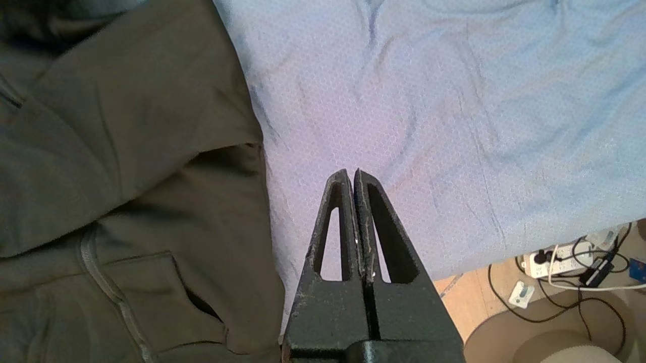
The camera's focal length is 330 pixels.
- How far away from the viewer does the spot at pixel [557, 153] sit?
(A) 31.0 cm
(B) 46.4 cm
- B
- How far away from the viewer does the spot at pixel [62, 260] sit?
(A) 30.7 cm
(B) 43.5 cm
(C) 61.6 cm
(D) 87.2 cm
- B
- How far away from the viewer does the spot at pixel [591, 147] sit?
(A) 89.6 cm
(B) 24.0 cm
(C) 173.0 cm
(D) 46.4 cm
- D
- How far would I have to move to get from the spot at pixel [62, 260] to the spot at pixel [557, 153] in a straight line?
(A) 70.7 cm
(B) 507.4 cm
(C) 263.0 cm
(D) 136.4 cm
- A
